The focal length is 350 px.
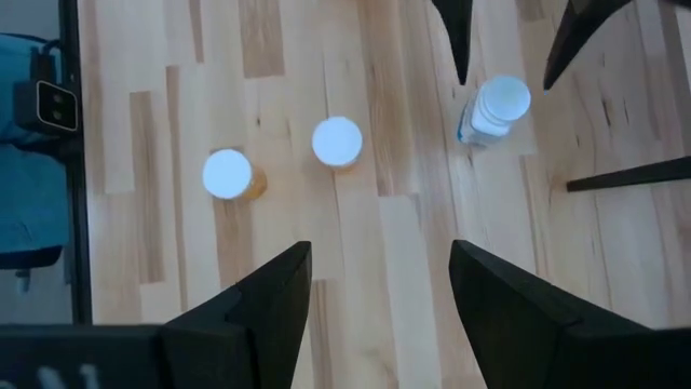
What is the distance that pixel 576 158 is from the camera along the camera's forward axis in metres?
0.373

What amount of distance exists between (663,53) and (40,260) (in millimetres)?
717

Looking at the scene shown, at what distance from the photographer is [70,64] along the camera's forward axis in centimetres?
39.5

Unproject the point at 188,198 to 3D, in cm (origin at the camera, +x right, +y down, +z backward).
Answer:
(-17.6, 0.1, -38.0)

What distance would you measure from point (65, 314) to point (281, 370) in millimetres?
425

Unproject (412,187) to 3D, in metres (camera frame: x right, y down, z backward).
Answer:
(0.068, -0.011, -0.375)

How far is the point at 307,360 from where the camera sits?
0.364m

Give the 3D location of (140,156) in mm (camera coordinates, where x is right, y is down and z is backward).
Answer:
(-231, -46, -385)

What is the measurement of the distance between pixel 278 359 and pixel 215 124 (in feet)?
1.174

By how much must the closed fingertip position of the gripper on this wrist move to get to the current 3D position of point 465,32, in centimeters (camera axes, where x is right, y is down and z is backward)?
(6.6, -12.7, -12.0)

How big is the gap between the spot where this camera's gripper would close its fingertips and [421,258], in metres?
0.272

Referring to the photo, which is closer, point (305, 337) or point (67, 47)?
point (305, 337)

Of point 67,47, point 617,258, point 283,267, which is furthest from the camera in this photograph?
point 67,47

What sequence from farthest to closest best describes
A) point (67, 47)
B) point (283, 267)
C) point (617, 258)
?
point (67, 47), point (617, 258), point (283, 267)

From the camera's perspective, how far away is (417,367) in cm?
36.0

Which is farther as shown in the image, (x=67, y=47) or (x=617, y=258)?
(x=67, y=47)

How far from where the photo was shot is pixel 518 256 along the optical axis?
36.6 centimetres

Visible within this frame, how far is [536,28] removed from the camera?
385 millimetres

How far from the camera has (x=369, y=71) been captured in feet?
1.268

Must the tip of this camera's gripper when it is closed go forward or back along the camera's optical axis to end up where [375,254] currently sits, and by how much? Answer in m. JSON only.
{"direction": "forward", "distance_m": 0.261}

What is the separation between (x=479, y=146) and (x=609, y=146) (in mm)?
139

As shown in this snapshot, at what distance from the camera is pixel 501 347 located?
0.077m

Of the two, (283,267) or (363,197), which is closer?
(283,267)

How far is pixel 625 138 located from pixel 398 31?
0.891 ft

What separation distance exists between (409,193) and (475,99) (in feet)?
0.376

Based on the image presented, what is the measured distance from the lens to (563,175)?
37.2 cm

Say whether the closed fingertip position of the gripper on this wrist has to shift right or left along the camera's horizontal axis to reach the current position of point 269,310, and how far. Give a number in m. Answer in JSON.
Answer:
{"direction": "left", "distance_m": 0.026}
